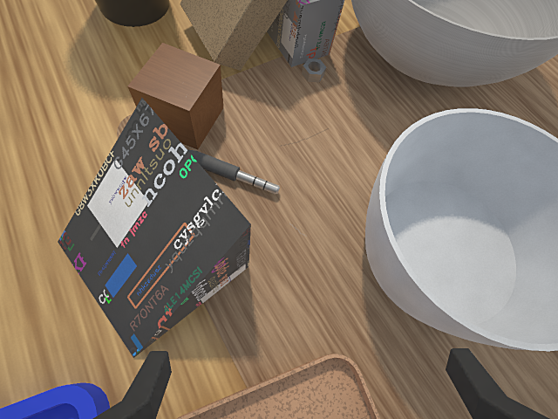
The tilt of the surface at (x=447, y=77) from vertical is 27 degrees.
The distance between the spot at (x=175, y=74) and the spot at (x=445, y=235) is 7.9 inches.
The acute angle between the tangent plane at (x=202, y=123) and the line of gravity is 0 degrees.
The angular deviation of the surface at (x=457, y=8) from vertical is 53 degrees.
